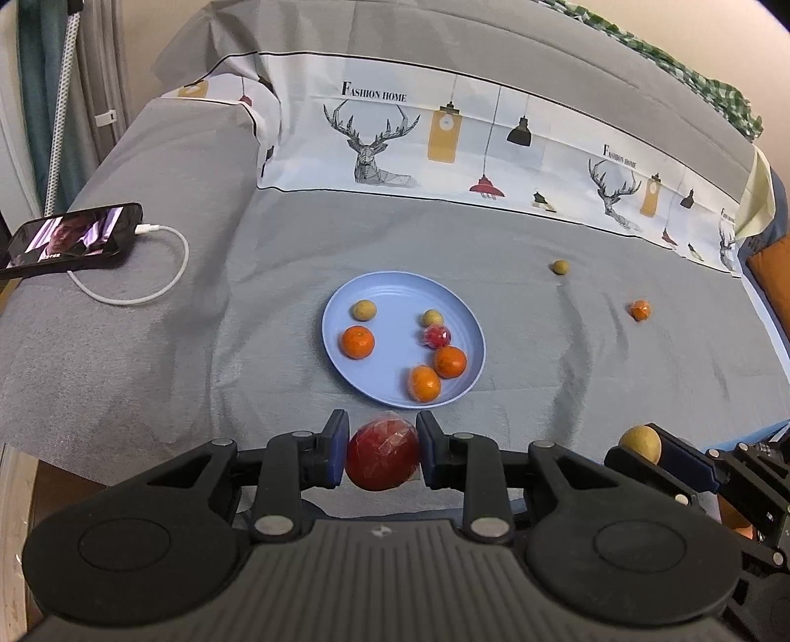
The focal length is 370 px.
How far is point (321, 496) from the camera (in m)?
0.324
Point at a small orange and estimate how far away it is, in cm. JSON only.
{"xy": [639, 309], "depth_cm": 55.3}
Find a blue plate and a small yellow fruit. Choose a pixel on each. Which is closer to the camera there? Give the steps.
Blue plate: pixel (345, 316), depth ~ 44.6 cm
Small yellow fruit: pixel (559, 266), depth ~ 58.8 cm
Comparison: 44.6 < 58.8
Answer: blue plate
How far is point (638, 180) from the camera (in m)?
0.731
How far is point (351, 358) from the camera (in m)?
0.415
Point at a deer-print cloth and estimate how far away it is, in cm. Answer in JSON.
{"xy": [444, 143], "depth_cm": 68.1}
